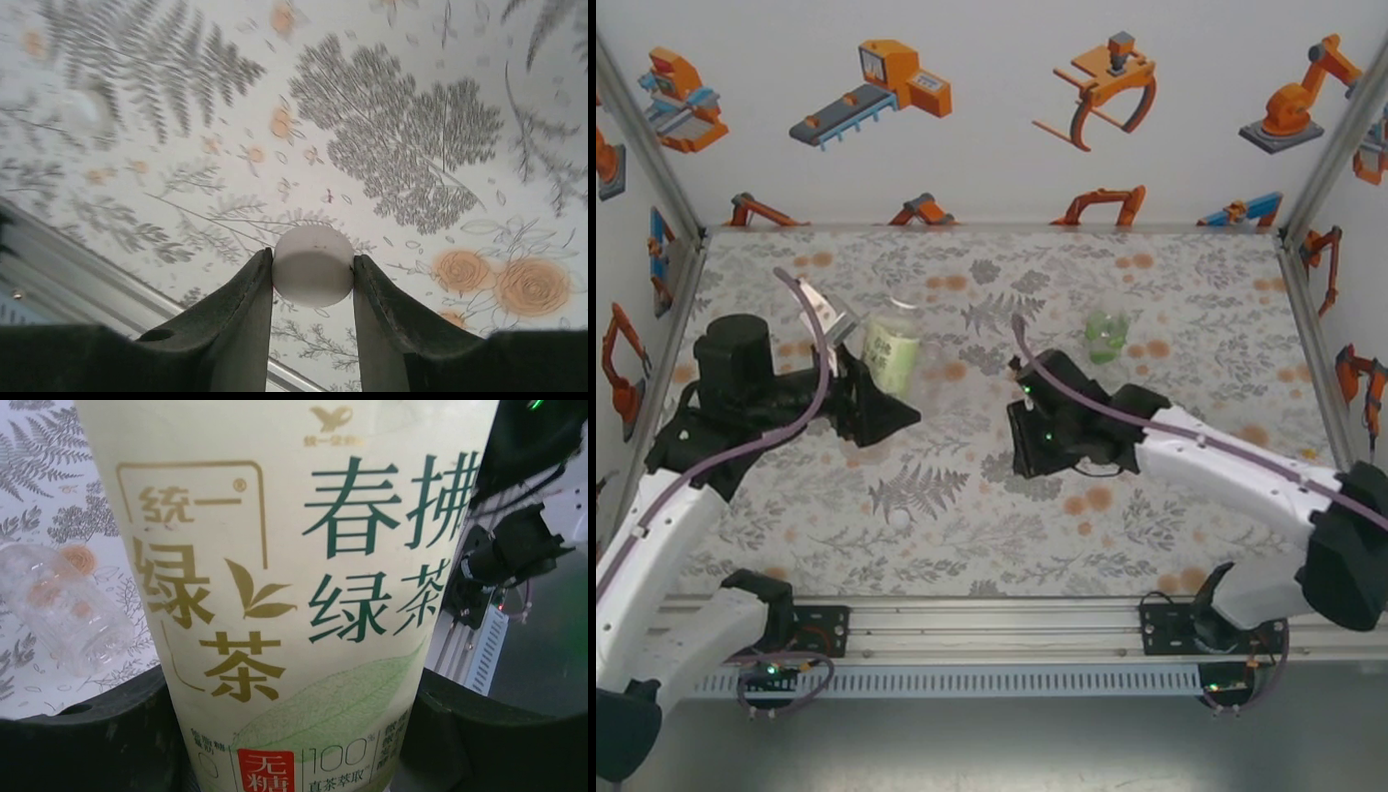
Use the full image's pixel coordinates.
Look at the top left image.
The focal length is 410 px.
Distance from the claw tips to the small white cap at [313, 265] is estimated at 10 mm.
